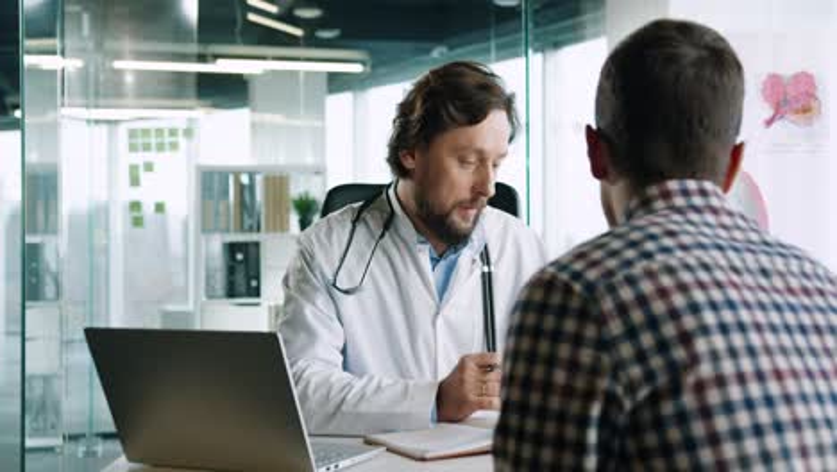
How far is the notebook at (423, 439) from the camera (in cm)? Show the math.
Edges: (364, 441), (497, 418)
True size ≈ 21.1 cm
Size in the image = sqrt((497 - 364)^2 + (441 - 418)^2) = 135 px
Focal length ≈ 1190 px
Distance from the camera = focal length * true size / size in the image = 1190 * 21.1 / 135 = 186.0 cm
